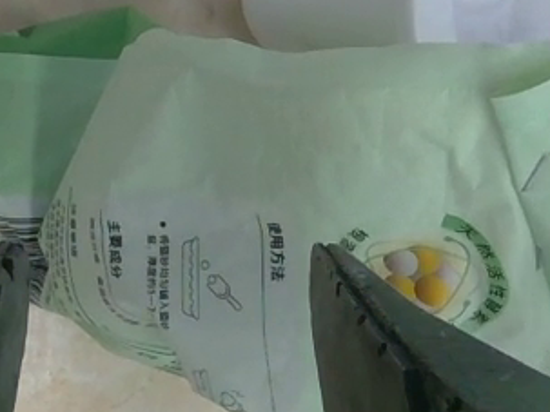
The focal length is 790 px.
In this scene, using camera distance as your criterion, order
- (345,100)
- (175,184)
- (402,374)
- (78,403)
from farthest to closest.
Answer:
(78,403), (175,184), (345,100), (402,374)

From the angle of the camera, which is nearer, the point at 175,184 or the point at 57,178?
the point at 175,184

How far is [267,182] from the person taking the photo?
0.216 metres

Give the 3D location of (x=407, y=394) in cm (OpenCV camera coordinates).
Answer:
(1.5, 2.2, 9.4)

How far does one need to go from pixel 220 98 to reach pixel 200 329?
0.231 feet

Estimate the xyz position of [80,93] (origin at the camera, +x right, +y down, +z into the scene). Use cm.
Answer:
(-6.7, -3.8, 26.1)

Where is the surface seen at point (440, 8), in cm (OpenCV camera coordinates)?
(5.5, -6.7, 27.1)

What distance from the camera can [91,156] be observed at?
24.5cm

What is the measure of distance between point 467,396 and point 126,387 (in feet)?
1.092

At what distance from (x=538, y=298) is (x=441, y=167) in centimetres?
4.5

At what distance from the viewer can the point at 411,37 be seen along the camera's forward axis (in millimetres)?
269

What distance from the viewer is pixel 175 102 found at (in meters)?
0.226

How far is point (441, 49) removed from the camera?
199mm

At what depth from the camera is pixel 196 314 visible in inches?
9.35

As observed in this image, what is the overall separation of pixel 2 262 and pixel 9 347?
0.014m

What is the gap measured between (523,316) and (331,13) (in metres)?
0.159

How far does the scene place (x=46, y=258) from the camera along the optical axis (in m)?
0.270

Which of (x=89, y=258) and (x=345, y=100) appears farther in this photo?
(x=89, y=258)

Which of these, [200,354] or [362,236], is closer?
[362,236]

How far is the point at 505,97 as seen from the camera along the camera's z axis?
186mm

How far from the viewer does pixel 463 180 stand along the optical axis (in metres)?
0.201

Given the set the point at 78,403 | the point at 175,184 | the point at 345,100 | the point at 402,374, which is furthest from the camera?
the point at 78,403

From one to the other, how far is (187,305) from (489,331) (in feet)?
0.278
